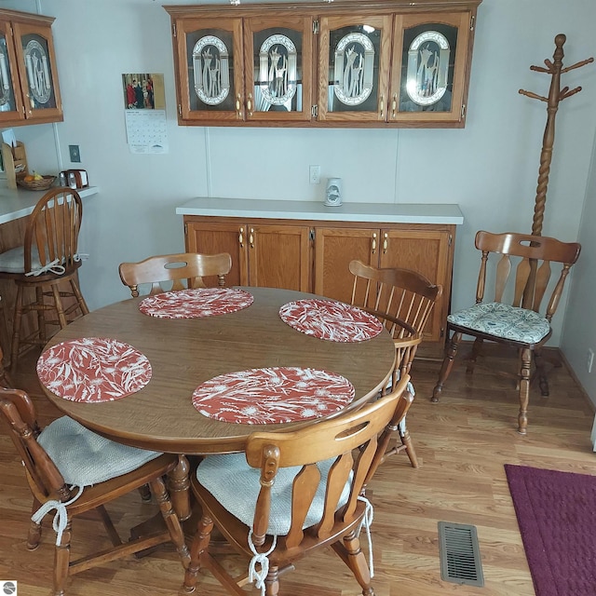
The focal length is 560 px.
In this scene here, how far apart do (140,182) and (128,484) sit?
248cm

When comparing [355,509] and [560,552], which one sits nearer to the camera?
[355,509]

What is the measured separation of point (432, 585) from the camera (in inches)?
73.6

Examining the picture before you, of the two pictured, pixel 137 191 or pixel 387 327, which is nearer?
pixel 387 327

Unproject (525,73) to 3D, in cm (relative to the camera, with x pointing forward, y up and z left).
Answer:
(312, 124, -126)

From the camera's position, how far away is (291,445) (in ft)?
4.05

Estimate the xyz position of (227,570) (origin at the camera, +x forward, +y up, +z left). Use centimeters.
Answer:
(193, -93, 24)

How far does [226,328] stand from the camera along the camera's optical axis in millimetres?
2021

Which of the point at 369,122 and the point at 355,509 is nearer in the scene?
the point at 355,509

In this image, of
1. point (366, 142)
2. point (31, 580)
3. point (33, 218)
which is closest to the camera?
point (31, 580)

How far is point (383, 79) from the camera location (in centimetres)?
298

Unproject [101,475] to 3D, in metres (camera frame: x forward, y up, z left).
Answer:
(1.66, -0.52, 0.57)

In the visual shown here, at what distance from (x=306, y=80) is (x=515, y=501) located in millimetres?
2290

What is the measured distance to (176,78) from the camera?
318cm

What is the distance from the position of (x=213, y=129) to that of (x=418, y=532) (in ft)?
8.44

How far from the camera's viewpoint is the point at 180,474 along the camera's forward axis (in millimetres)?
1681

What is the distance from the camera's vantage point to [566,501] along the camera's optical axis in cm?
223

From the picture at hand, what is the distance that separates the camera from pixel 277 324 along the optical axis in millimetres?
2053

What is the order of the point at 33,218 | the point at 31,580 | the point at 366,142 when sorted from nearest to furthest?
the point at 31,580 < the point at 33,218 < the point at 366,142

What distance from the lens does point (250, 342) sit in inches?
75.1

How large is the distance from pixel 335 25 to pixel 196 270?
1.49 meters

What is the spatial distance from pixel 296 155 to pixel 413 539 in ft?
7.56

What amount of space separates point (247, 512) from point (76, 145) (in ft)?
9.89
